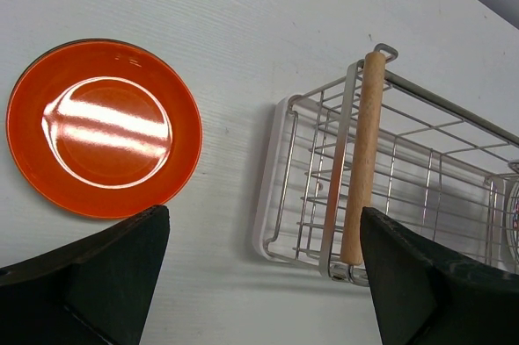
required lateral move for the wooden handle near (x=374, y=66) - right
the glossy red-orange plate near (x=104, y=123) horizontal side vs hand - left
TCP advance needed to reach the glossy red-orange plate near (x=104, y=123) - 0.147 meters
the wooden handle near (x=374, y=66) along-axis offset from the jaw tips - 0.125 meters
